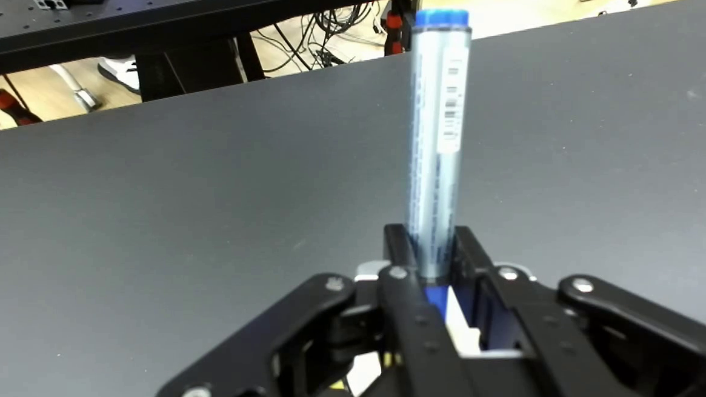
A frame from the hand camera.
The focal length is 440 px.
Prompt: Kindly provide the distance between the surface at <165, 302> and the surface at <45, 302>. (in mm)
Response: The straight-line distance between the surface at <165, 302> and the surface at <45, 302> is 89 millimetres.

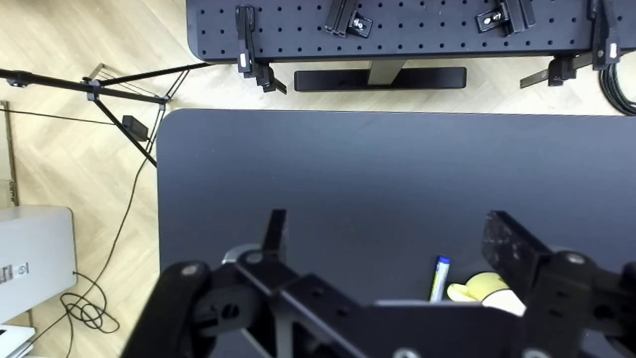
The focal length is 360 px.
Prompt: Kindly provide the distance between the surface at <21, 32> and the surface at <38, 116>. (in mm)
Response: The straight-line distance between the surface at <21, 32> and the surface at <38, 116> is 319 millimetres.

